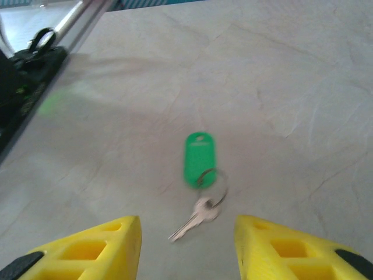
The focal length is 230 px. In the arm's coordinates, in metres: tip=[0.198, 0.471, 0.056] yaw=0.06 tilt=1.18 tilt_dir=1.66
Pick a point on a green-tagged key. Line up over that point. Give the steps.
Green-tagged key: pixel (199, 160)
Going straight down, the gripper lands at: (193, 256)
Offset right in the picture ≈ 0.007 m
Offset up in the picture ≈ 0.060 m
Picture right, in the arm's axes = (cos(yaw), sin(yaw)) = (cos(0.06), sin(0.06)) = (0.998, 0.060)
Picture up, in the arm's axes = (-sin(yaw), cos(yaw)) = (-0.060, 0.998)
Move = offset right * picture right + offset up * picture up = 0.007 * (0.998, 0.060) + 0.060 * (-0.060, 0.998) = (0.003, 0.060) m
Goal = tip + move = (0.198, 0.471) + (0.003, 0.060) = (0.201, 0.531) m
Length of the move = sqrt(0.003^2 + 0.060^2) = 0.060 m
Already lined up (within 0.02 m)? 0.060 >= 0.02, so no
